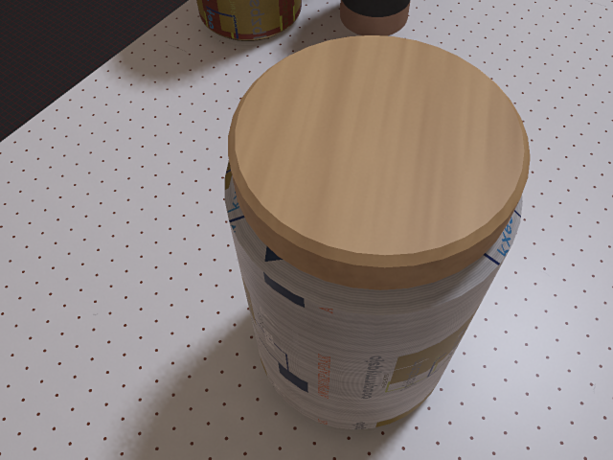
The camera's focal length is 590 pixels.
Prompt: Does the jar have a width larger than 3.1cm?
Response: yes

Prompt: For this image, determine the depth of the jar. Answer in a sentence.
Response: The camera's distance to the jar comes out to 14cm.

